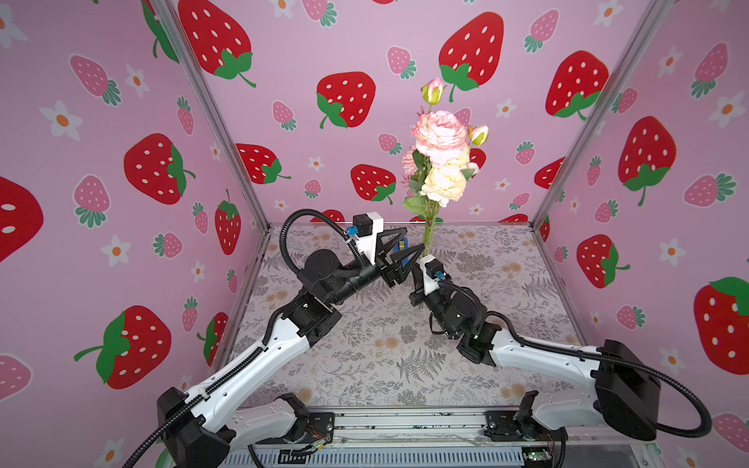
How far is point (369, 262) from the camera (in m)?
0.54
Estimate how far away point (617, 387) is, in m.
0.41
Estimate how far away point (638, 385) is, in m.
0.45
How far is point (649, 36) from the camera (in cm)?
72.9
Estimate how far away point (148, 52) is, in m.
0.67
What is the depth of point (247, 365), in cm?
43.7
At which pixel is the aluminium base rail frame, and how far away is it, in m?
(322, 437), 0.718 m
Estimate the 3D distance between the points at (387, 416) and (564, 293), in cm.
78.6
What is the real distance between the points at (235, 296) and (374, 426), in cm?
66.6
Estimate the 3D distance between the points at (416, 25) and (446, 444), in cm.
108.6
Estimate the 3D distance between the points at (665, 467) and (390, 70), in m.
1.25
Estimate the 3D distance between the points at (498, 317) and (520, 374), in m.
0.34
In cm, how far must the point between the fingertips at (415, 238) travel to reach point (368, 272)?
12.0
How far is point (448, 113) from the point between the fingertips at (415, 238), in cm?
24.2
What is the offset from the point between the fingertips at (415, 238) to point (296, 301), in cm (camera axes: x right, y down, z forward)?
-22.2, 11.6, -5.5
